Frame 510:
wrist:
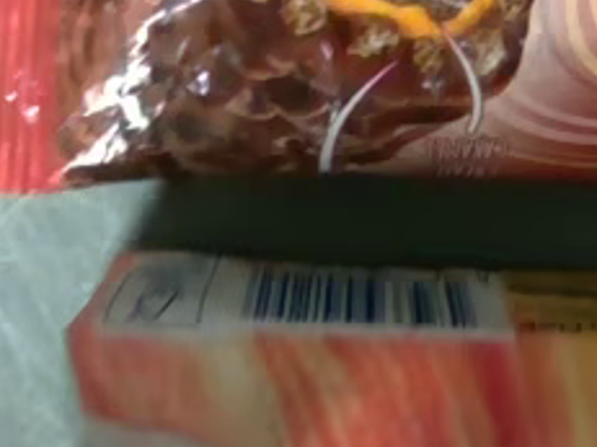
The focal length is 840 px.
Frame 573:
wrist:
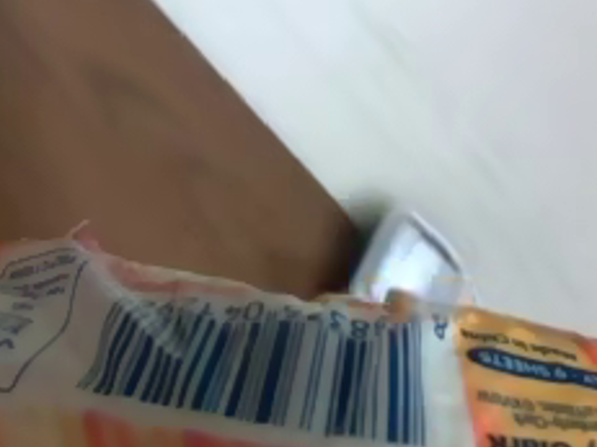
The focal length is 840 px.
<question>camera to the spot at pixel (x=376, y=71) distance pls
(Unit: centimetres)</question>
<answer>64.9</answer>
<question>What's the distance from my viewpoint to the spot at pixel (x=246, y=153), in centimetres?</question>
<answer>71.2</answer>
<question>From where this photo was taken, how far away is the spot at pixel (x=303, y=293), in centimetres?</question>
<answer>70.9</answer>
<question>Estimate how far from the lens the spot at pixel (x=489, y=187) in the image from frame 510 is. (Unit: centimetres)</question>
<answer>10.6</answer>
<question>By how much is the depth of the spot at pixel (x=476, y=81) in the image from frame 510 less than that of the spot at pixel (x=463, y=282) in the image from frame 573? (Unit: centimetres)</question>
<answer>68.9</answer>
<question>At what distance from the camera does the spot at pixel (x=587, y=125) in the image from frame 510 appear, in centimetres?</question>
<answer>9.0</answer>
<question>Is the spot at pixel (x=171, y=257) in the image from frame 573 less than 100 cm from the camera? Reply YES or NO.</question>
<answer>YES</answer>
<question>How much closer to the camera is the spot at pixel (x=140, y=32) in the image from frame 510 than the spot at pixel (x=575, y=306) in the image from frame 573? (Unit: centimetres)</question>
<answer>66.4</answer>
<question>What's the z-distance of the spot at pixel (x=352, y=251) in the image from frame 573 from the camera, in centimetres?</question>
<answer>76.6</answer>
